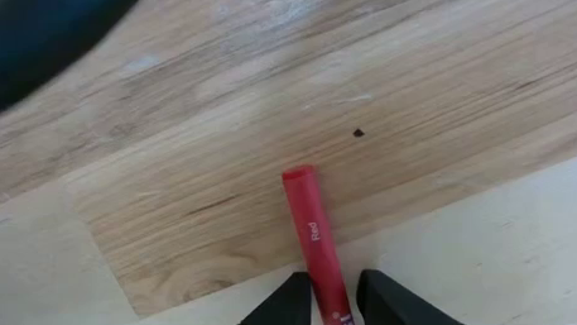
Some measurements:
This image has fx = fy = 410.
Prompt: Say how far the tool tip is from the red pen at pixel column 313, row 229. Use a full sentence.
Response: The distance from the fingertips to the red pen at pixel column 313, row 229 is 0.027 m.

